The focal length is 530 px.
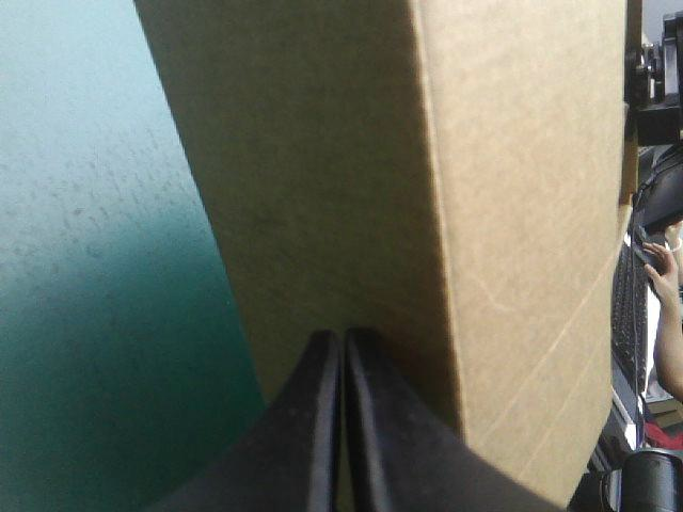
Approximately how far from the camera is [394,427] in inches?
3.05

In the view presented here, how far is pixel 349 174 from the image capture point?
0.337 feet

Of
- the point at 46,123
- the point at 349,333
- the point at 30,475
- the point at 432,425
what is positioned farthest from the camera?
the point at 46,123

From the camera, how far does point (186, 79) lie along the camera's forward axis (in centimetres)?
13.0

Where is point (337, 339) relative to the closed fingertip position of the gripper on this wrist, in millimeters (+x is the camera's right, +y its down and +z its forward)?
(-1, -6, 3)

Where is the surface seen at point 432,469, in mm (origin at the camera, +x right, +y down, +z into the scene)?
(12, 30, 66)

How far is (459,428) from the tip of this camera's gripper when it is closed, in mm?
28

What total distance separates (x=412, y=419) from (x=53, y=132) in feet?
1.016

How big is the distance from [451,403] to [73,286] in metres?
0.244

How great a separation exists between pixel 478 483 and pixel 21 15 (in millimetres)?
380

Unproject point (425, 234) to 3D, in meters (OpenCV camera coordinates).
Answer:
(0.016, 0.001, 0.097)

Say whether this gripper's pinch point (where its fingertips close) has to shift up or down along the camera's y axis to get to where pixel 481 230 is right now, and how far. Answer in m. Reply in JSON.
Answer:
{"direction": "up", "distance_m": 0.031}

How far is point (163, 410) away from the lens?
29.5 cm

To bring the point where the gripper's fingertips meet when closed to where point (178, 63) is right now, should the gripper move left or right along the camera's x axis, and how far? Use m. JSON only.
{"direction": "left", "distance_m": 0.040}

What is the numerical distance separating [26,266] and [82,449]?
0.098 metres

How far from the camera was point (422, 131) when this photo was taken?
0.088 m

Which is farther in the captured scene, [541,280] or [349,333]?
[541,280]

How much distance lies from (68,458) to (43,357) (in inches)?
1.97

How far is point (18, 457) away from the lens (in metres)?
0.243

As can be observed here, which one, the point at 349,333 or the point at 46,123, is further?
the point at 46,123

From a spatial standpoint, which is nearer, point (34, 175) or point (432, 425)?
point (432, 425)

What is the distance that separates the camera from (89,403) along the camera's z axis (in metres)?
0.271

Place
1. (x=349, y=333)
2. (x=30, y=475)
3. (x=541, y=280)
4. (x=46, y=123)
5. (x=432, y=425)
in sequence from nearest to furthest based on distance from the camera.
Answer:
(x=432, y=425) < (x=349, y=333) < (x=541, y=280) < (x=30, y=475) < (x=46, y=123)

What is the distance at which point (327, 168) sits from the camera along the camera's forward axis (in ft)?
0.349

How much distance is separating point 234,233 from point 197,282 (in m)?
0.210

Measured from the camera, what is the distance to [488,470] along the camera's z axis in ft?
0.216

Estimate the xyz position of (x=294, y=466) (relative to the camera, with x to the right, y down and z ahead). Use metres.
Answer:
(-0.005, 0.030, 0.067)
